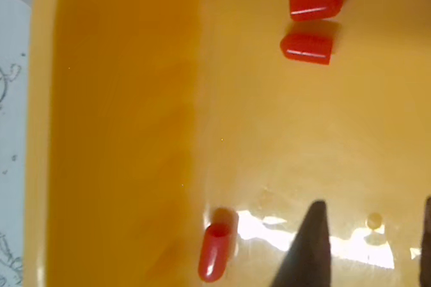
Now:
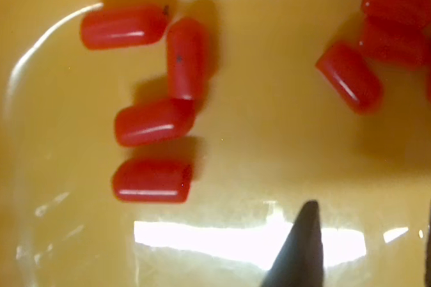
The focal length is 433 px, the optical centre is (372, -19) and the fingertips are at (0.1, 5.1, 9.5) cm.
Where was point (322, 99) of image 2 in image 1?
[429, 2]
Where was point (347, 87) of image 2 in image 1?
out of view
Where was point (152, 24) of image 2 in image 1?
out of view
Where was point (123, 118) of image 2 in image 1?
[294, 0]
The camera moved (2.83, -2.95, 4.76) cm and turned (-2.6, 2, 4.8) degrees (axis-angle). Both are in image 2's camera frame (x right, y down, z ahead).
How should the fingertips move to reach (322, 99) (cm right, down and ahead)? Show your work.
Same point in image 1: (429, 2)
Lens distortion: small
Corrected for the turn = (429, 2) rotated by (2.6, -2, -4.8) degrees = (414, -22)
Shift in y = -22 - 99 = -121 px
Pixels from centre = -22 - (-19) = -3 px
Depth = (focal length * move down - pixels from centre * move ahead) / shift = (433 * (-2.95) - (-3) * 4.76) / (-121) = (-1277.35 - (-14.28)) / (-121) = -1263.07 / (-121) = 10.4 cm
Right of the camera ≈ -1.2 cm
Down from the camera ≈ 2.7 cm
Offset = (right, down, depth) - fingertips = (-1.2, 2.7, 10.4) - (0.1, 5.1, 9.5) = (-1.3, -2.4, 0.9) cm
If I closed now, would that point be between the fingertips? no
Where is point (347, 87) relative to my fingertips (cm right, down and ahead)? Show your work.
Same point in image 1: out of view, so can't triangulate
Estimated depth ≈ 10.8 cm
Right of the camera = (x - centre x) * depth / focal length = (347 - 372) * 10.8 / 433 = -0.6 cm
Down from the camera = (y - centre y) * depth / focal length = (87 - (-19)) * 10.8 / 433 = 2.6 cm
Offset = (right, down, depth) - fingertips = (-0.6, 2.6, 10.8) - (0.1, 5.1, 9.5) = (-0.7, -2.5, 1.3) cm
If I closed now, would that point be between the fingertips? no
